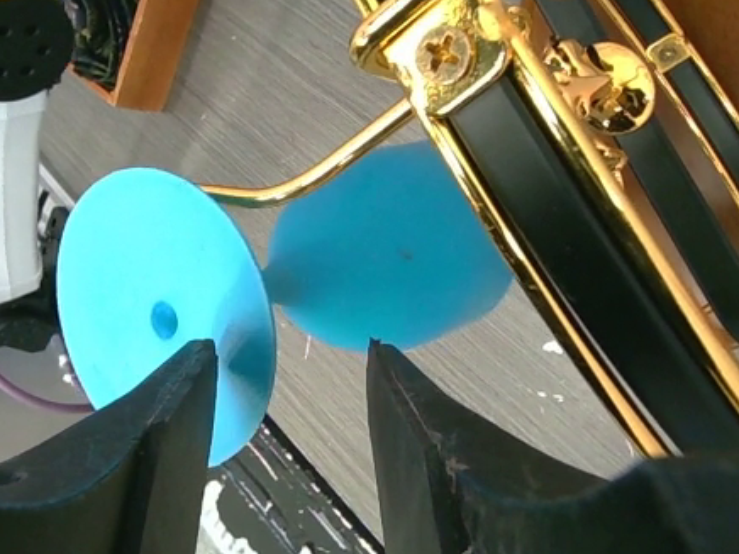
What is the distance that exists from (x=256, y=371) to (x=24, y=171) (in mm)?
324

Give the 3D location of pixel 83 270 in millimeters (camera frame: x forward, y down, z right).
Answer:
(171, -2, -76)

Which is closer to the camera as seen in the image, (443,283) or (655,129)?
(655,129)

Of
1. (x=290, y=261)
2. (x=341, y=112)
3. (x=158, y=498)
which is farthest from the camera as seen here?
(x=341, y=112)

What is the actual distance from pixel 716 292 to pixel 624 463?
233 millimetres

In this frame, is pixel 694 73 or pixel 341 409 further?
pixel 341 409

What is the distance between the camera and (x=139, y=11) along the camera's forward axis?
472 millimetres

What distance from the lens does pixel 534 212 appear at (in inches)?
3.69

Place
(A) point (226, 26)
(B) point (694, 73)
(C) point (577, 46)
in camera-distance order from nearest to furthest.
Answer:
(C) point (577, 46), (B) point (694, 73), (A) point (226, 26)

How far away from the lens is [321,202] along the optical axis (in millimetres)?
234

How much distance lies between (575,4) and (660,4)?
0.526ft

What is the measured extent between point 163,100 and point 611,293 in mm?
507

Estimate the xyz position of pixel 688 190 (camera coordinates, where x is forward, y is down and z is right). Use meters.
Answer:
(0.165, -0.021, 0.075)

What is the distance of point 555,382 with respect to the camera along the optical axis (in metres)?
0.389

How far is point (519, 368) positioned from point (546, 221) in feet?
1.042

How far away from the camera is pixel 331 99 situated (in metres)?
0.449

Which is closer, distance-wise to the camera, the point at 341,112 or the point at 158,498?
the point at 158,498

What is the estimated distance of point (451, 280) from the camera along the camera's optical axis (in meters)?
0.240

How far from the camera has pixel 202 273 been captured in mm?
153

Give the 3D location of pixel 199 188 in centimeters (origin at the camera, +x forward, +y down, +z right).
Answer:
(15.0, -2.0, -3.9)

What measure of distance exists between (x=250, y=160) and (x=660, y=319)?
431mm

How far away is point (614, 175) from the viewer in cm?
9.1

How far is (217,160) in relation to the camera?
1.679 ft
